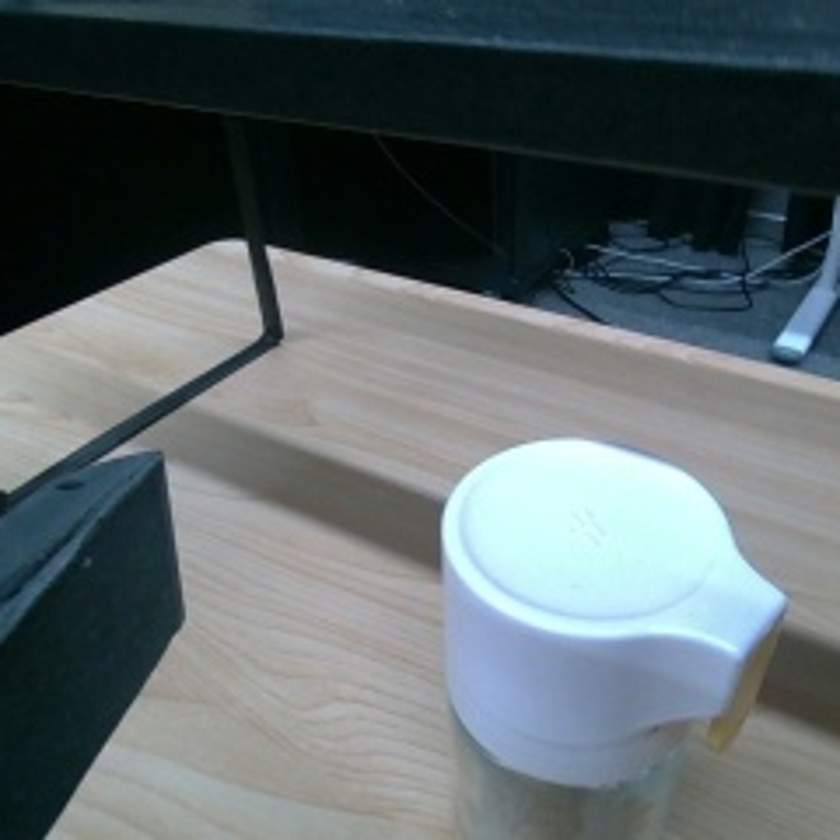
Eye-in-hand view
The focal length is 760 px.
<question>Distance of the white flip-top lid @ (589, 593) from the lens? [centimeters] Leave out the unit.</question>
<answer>14</answer>
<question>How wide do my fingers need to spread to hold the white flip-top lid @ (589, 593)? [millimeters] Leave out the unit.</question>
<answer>68</answer>
